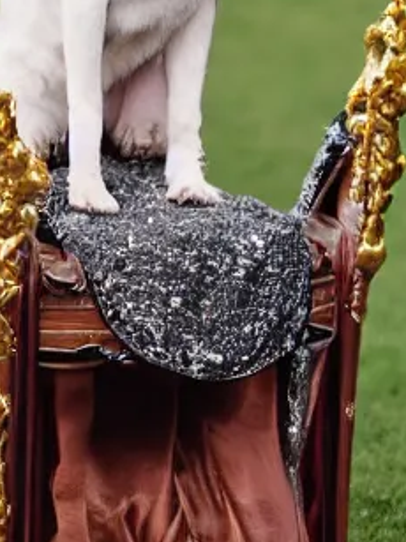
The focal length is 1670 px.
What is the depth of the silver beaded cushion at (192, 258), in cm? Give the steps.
Edge pixels: (42, 221), (308, 319)
Actual size ≈ 34.9 cm
Size in the image = sqrt((308 - 42)^2 + (319 - 221)^2) = 283 px
Distance from the camera = focal length * actual size / size in the image = 1670 * 34.9 / 283 = 205.9 cm
